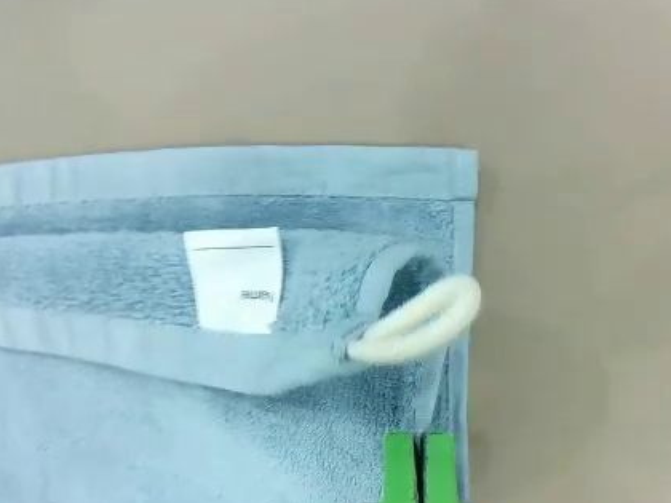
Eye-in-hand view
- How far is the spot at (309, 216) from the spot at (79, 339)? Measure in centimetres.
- 10.1 cm.
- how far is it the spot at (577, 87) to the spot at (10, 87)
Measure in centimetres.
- 23.0 cm.
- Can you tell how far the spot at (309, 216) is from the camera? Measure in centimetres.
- 20.4 cm.
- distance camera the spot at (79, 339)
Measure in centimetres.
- 20.9 cm.
